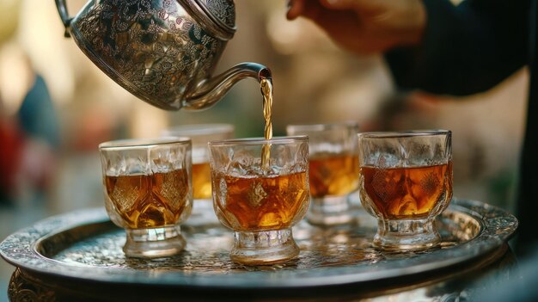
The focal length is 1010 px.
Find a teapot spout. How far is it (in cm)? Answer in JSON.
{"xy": [223, 84], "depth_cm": 62.7}
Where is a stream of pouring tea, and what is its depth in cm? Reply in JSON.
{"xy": [267, 119], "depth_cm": 61.8}
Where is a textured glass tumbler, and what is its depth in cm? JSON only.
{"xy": [260, 194], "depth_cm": 59.2}
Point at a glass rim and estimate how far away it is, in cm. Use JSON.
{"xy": [259, 140], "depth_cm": 60.1}
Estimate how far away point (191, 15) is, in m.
0.604
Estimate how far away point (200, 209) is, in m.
0.777
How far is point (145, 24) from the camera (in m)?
0.602
